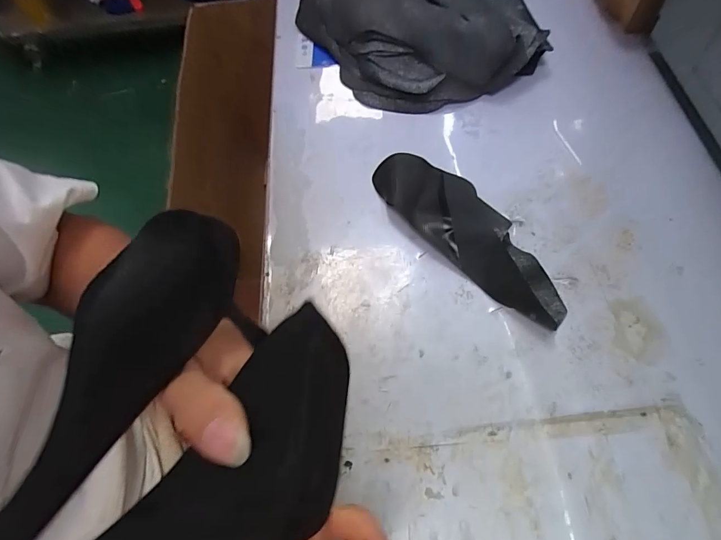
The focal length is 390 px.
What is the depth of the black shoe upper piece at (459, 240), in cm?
37.0
